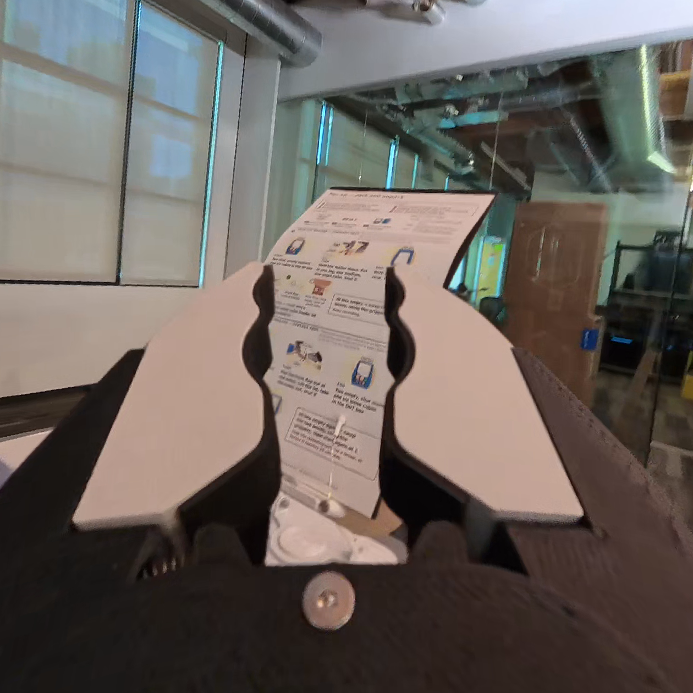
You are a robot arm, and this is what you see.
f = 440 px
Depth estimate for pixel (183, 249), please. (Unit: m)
3.55 m
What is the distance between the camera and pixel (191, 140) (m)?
3.37 m
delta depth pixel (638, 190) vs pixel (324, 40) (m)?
1.40 m
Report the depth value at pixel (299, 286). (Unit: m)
0.60 m
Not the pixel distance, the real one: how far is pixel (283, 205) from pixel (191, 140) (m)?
0.94 m
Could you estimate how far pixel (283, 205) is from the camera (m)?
3.88 m
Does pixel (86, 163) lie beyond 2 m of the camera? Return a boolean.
true
